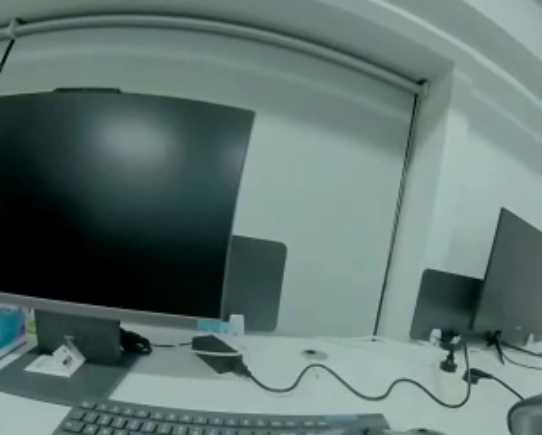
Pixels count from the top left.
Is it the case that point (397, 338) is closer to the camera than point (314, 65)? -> yep
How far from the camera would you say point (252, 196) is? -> 38.8 inches
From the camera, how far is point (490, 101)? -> 35.0 inches
